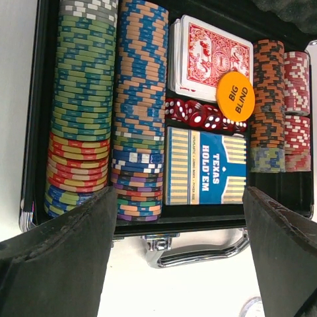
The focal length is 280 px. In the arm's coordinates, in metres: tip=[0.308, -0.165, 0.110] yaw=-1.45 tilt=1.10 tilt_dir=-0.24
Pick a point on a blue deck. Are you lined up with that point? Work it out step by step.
Blue deck: pixel (208, 166)
Where the gripper would land if it went straight down: (131, 192)
Gap right in the picture ~ 0.081 m
Gap up in the picture ~ 0.023 m
Picture right, in the arm's axes = (cos(yaw), sin(yaw)) = (cos(-1.45), sin(-1.45)) = (0.121, -0.993)
Picture up, in the arm's axes = (-sin(yaw), cos(yaw)) = (0.993, 0.121)
Move = gap right * picture right + gap up * picture up = 0.081 * (0.121, -0.993) + 0.023 * (0.993, 0.121) = (0.033, -0.078) m
New position = tip + move = (0.308, -0.165) + (0.033, -0.078) = (0.341, -0.243) m
Distance to move = sqrt(0.033**2 + (-0.078)**2) = 0.085 m
Lined up (within 0.02 m)? 0.085 >= 0.02, so no
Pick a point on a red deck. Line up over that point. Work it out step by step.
Red deck: pixel (212, 55)
Where the gripper would land if it went straight down: (131, 192)
Gap right in the picture ~ 0.083 m
Gap up in the picture ~ 0.126 m
Picture right, in the arm's axes = (cos(yaw), sin(yaw)) = (cos(-1.45), sin(-1.45)) = (0.121, -0.993)
Picture up, in the arm's axes = (-sin(yaw), cos(yaw)) = (0.993, 0.121)
Move = gap right * picture right + gap up * picture up = 0.083 * (0.121, -0.993) + 0.126 * (0.993, 0.121) = (0.135, -0.067) m
New position = tip + move = (0.308, -0.165) + (0.135, -0.067) = (0.443, -0.232) m
Distance to move = sqrt(0.135**2 + (-0.067)**2) = 0.151 m
Lined up to begin with (within 0.02 m)? 0.151 >= 0.02, so no
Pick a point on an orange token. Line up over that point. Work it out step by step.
Orange token: pixel (235, 96)
Where the gripper would land if it went straight down: (131, 192)
Gap right in the picture ~ 0.110 m
Gap up in the picture ~ 0.092 m
Picture right, in the arm's axes = (cos(yaw), sin(yaw)) = (cos(-1.45), sin(-1.45)) = (0.121, -0.993)
Picture up, in the arm's axes = (-sin(yaw), cos(yaw)) = (0.993, 0.121)
Move = gap right * picture right + gap up * picture up = 0.110 * (0.121, -0.993) + 0.092 * (0.993, 0.121) = (0.105, -0.098) m
New position = tip + move = (0.308, -0.165) + (0.105, -0.098) = (0.413, -0.263) m
Distance to move = sqrt(0.105**2 + (-0.098)**2) = 0.144 m
Lined up to begin with (within 0.02 m)? 0.144 >= 0.02, so no
